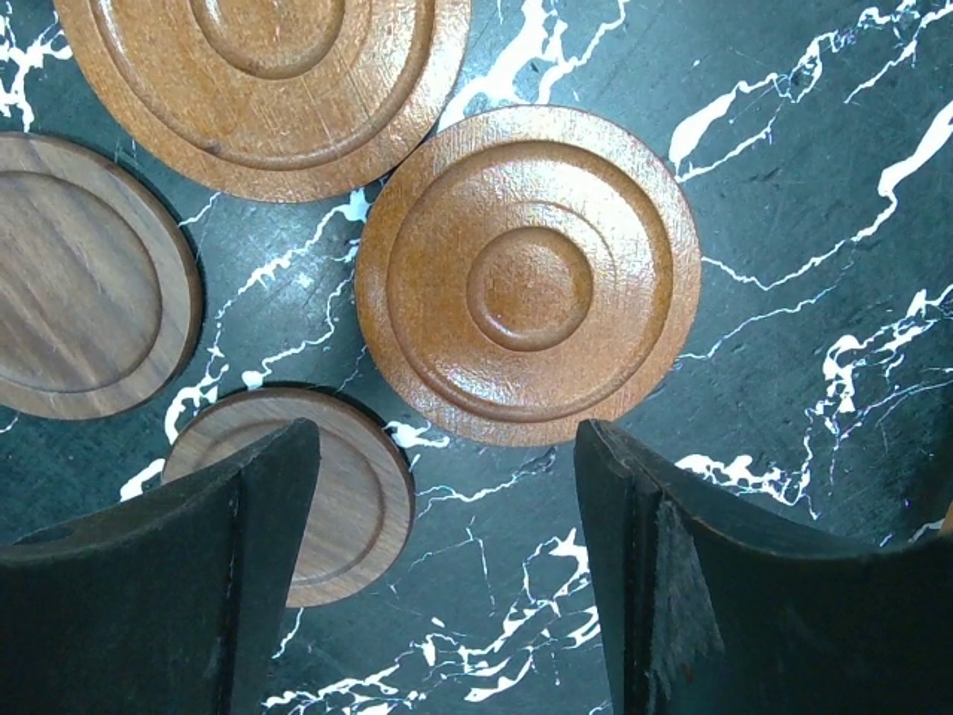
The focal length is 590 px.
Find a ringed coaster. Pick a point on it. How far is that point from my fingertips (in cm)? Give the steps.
Where the fingertips would meet: at (445, 429), depth ≈ 14.9 cm
Ringed coaster: at (527, 283), depth ≈ 19.0 cm
Forward = object depth − fingertip depth = 19.0 − 14.9 = 4.1 cm
Right of the fingertips ≈ 2.4 cm
Down from the fingertips ≈ -4.2 cm
Straight-line distance = √(forward² + right² + down²) = √(4.1² + 2.4² + (-4.2)²) = 6.3 cm
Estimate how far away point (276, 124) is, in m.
0.166
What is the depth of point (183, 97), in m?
0.162
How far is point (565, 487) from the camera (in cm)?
22.3
